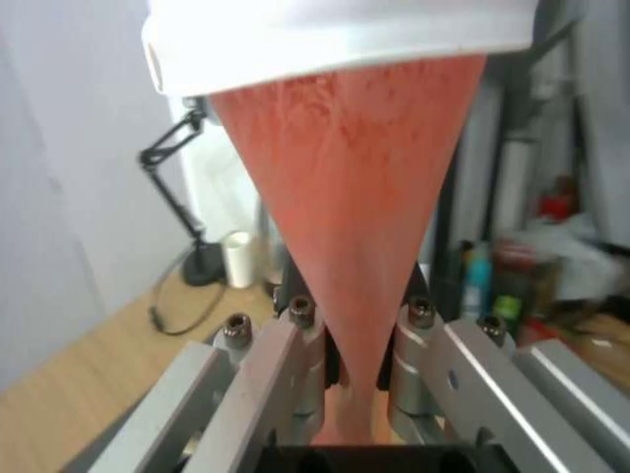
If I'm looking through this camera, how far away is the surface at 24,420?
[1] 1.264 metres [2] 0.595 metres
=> [2]
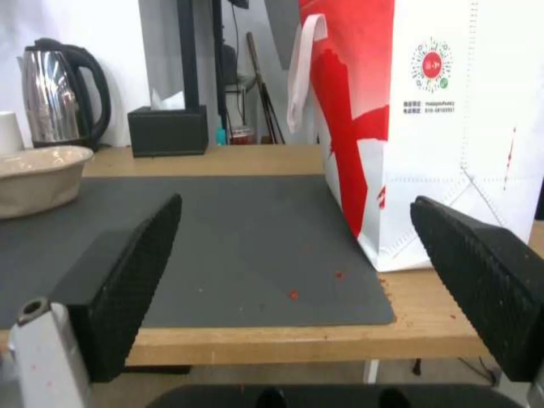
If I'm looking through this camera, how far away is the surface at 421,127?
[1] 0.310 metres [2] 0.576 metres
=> [1]
